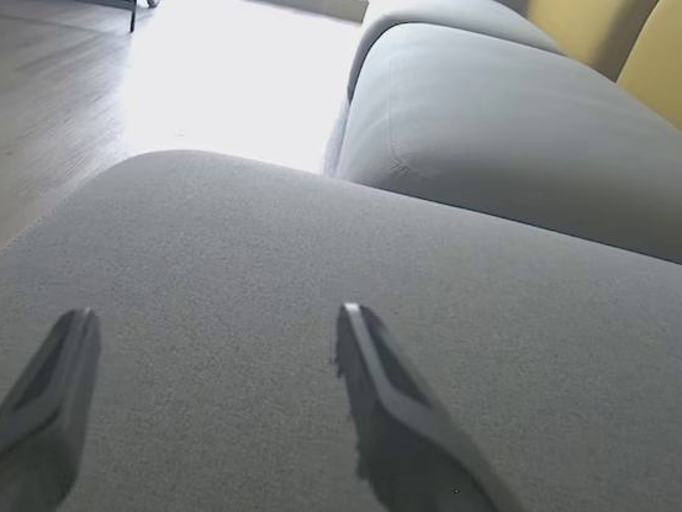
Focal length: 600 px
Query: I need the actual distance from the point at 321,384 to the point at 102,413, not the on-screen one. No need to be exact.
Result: Approximately 10 centimetres
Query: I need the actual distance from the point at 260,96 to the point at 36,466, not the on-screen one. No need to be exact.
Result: Approximately 199 centimetres
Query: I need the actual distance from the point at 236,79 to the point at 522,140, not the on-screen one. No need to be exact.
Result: Approximately 146 centimetres
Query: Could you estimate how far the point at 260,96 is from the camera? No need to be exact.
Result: Approximately 197 centimetres
